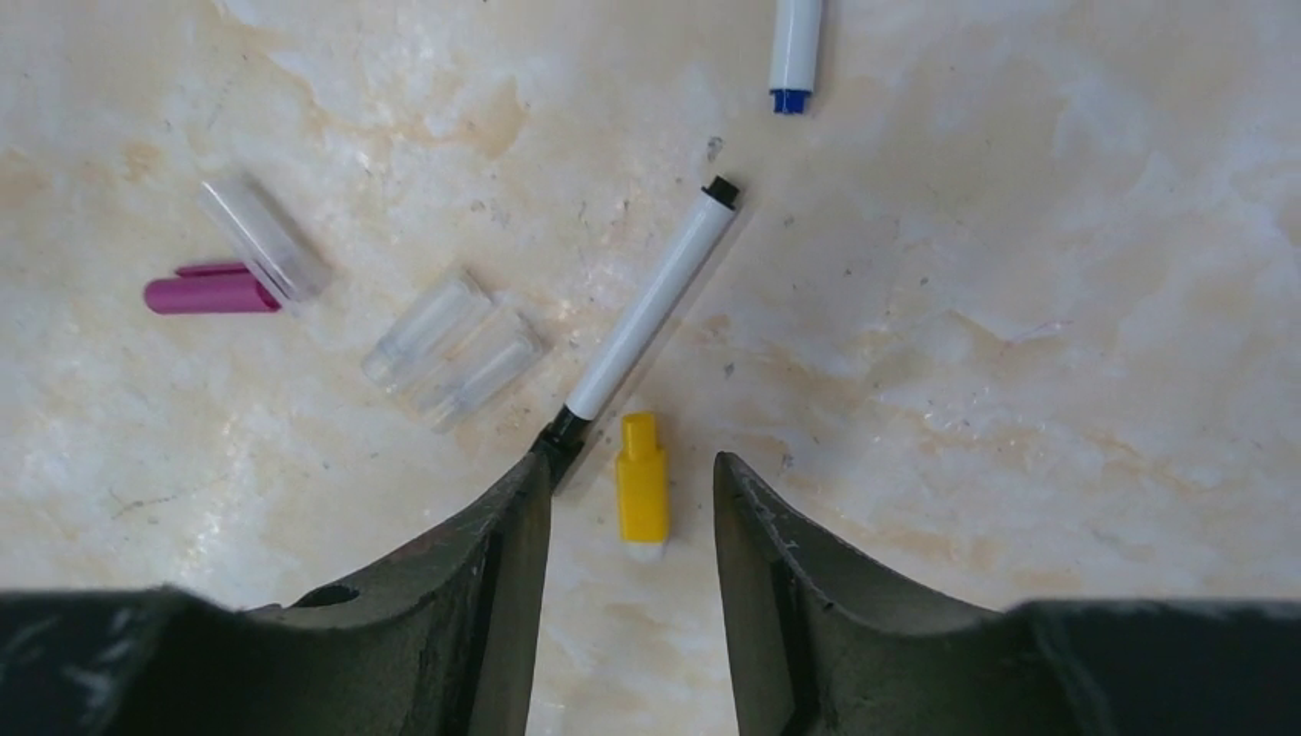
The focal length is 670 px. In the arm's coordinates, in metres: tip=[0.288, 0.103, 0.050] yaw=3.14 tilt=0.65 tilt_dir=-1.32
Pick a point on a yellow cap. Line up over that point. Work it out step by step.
Yellow cap: at (638, 466)
Going straight down, the gripper lands at: (655, 424)
Offset right in the image ~ -0.004 m
Offset up in the image ~ -0.011 m
Image right, in the arm's axes = (cos(yaw), sin(yaw)) = (cos(3.14), sin(3.14)) = (-1.000, 0.002)
Image up, in the arm's axes = (-sin(yaw), cos(yaw)) = (-0.002, -1.000)
Move = offset right * image right + offset up * image up = -0.004 * (-1.000, 0.002) + (-0.011) * (-0.002, -1.000) = (0.004, 0.011) m
New position = tip + move = (0.288, 0.103) + (0.004, 0.011) = (0.292, 0.114) m
Distance to move = sqrt(0.004**2 + 0.011**2) = 0.012 m
Lined up before moving (within 0.02 m)? 0.012 < 0.02, so yes
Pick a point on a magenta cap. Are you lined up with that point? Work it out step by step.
Magenta cap: at (214, 287)
Going straight down, the gripper lands at: (655, 424)
Offset right in the image ~ -0.129 m
Offset up in the image ~ 0.034 m
Image right, in the arm's axes = (cos(yaw), sin(yaw)) = (cos(3.14), sin(3.14)) = (-1.000, 0.002)
Image up, in the arm's axes = (-sin(yaw), cos(yaw)) = (-0.002, -1.000)
Move = offset right * image right + offset up * image up = -0.129 * (-1.000, 0.002) + 0.034 * (-0.002, -1.000) = (0.129, -0.034) m
New position = tip + move = (0.288, 0.103) + (0.129, -0.034) = (0.417, 0.069) m
Distance to move = sqrt(0.129**2 + (-0.034)**2) = 0.133 m
Lined up (within 0.02 m)? 0.133 >= 0.02, so no
